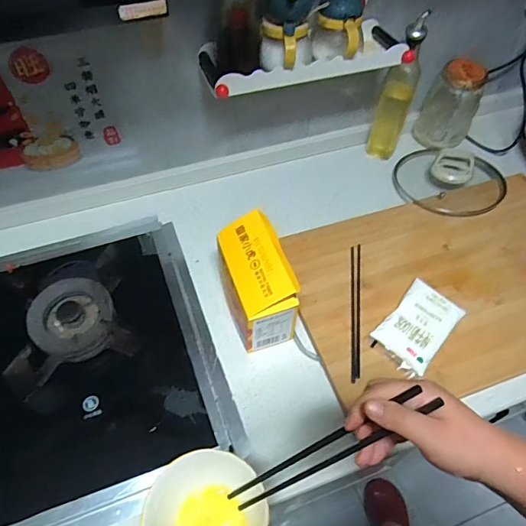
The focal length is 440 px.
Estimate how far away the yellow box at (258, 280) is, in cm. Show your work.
Endpoints: (236, 219), (282, 343)
Physical span ≈ 19.8 cm
Apparent span = √((282 - 236)² + (343 - 219)²) = 132 px
Depth = focal length × physical span / apparent span = 440 × 19.8 / 132 = 66.0 cm
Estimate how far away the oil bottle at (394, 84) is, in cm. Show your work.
Endpoints: (425, 11), (375, 157)
Physical span ≈ 29.2 cm
Apparent span = √((425 - 375)² + (157 - 11)²) = 154 px
Depth = focal length × physical span / apparent span = 440 × 29.2 / 154 = 83.4 cm
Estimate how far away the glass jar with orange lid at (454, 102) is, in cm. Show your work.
Endpoints: (469, 58), (432, 148)
Physical span ≈ 19.8 cm
Apparent span = √((469 - 432)² + (148 - 58)²) = 97 px
Depth = focal length × physical span / apparent span = 440 × 19.8 / 97 = 89.8 cm
